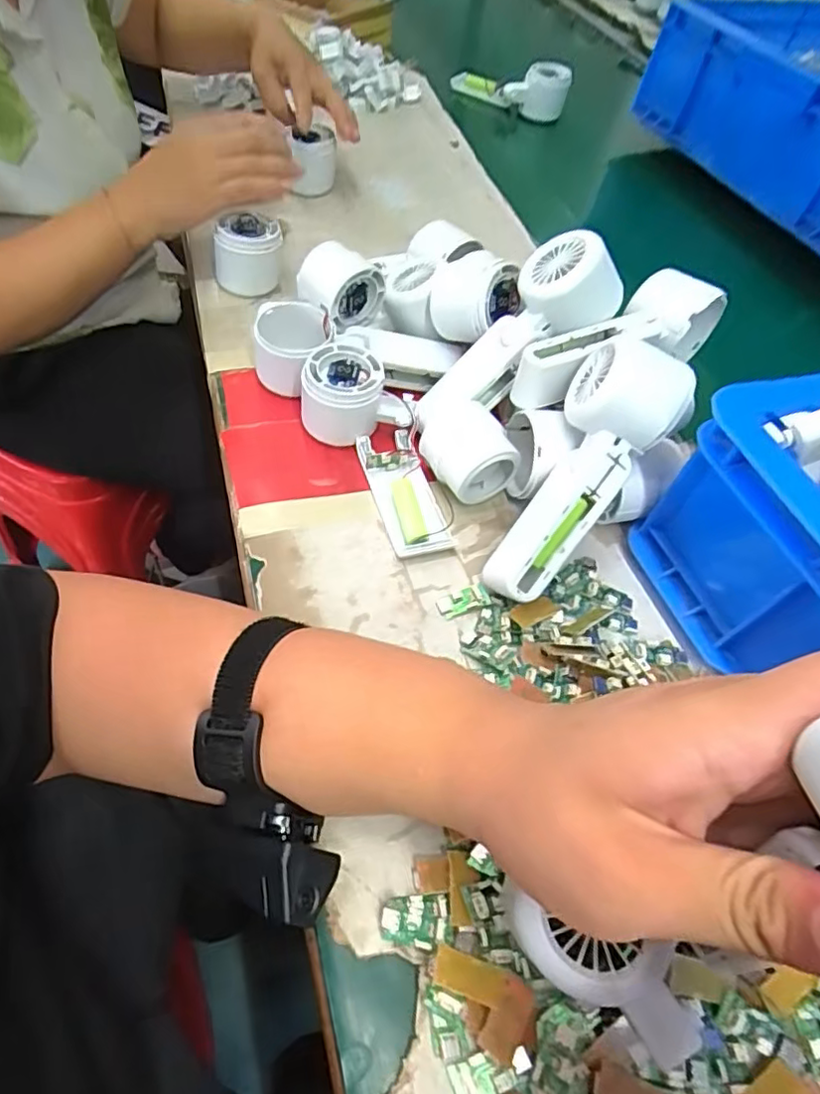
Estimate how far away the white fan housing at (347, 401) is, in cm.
44.3
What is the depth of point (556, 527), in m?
0.343
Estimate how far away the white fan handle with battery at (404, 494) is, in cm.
41.7
